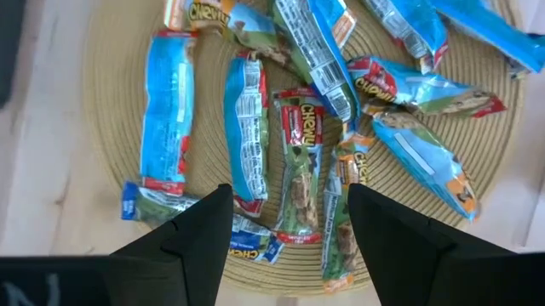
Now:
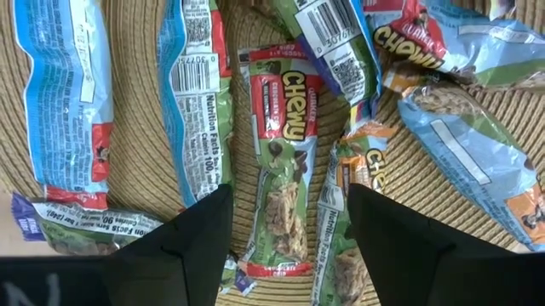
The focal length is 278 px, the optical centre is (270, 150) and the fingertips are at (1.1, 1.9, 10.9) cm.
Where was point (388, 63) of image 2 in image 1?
[366, 99]
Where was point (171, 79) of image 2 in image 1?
[234, 108]
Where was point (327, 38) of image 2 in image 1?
[327, 85]
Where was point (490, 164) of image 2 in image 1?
[432, 160]
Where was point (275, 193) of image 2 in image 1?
[298, 178]
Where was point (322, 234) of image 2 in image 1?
[327, 212]
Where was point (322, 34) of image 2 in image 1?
[325, 82]
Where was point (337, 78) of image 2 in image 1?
[334, 106]
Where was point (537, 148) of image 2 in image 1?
[458, 148]
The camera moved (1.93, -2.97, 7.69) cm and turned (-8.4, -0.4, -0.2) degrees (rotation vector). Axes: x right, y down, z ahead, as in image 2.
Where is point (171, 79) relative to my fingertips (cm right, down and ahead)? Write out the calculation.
In image 1: (234, 108)
Lens distortion: small
Without the rotation = (234, 108) rotated by (8.4, 0.4, 0.2) degrees = (235, 65)
Disparity in x = 235 - 171 = 64 px
Pixels from centre = 235 - 270 = -35 px
Depth = (focal length * move right - pixels from centre * move ahead) / disparity = (278 * 1.93 - (-35) * 7.69) / 64 = (536.54 - (-269.15)) / 64 = 805.69 / 64 = 12.6 cm
Right of the camera = (x - centre x) * depth / focal length = (171 - 270) * 12.6 / 278 = -4.5 cm
Down from the camera = (y - centre y) * depth / focal length = (79 - 150) * 12.6 / 278 = -3.2 cm
From the fingertips = (right, down, depth) - fingertips = (-4.5, -3.2, 12.6) - (1.1, 1.9, 10.9) = (-5.6, -5.1, 1.7) cm
Would closing now pinch that exact spot? no
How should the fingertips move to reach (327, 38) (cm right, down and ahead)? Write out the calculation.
In image 1: (327, 85)
Lens distortion: small
Without the rotation = (327, 85) rotated by (8.4, 0.4, 0.2) degrees = (332, 40)
Disparity in x = 332 - 327 = 5 px, too small to triangulate
Depth by eye ~ 10.9 cm
Right of the camera = (x - centre x) * depth / focal length = (327 - 270) * 10.9 / 278 = 2.2 cm
Down from the camera = (y - centre y) * depth / focal length = (38 - 150) * 10.9 / 278 = -4.4 cm
From the fingertips = (right, down, depth) - fingertips = (2.2, -4.4, 10.9) - (1.1, 1.9, 10.9) = (1.1, -6.3, 0.0) cm
Would closing now pinch that exact spot? no
